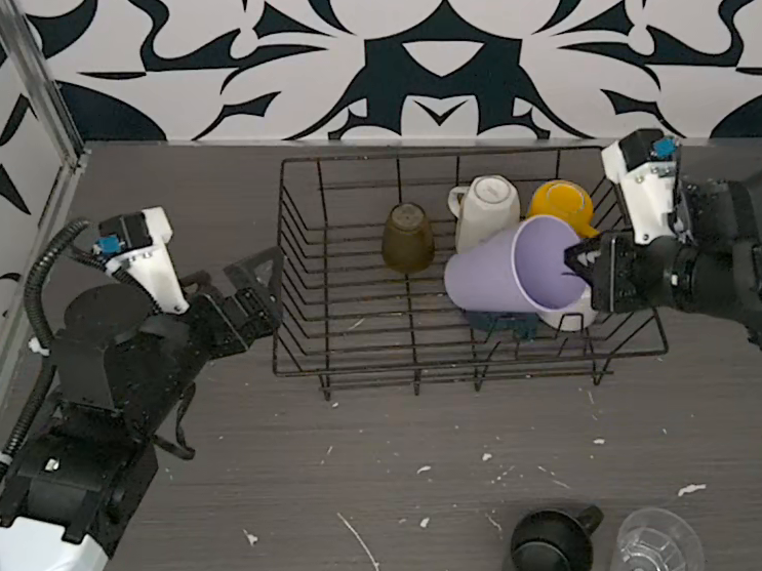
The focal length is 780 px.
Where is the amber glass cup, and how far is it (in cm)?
(408, 240), 101.9 cm
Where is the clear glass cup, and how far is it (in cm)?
(658, 558), 83.2 cm
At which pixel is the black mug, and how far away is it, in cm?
(550, 553), 83.3 cm
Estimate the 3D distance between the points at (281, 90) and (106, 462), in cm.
77.5
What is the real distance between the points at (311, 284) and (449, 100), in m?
0.383
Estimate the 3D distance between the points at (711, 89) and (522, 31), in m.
0.318
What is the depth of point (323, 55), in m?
1.155
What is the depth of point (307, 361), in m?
0.974
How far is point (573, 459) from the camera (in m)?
0.907
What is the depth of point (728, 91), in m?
1.209
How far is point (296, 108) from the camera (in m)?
1.227
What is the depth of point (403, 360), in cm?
97.2
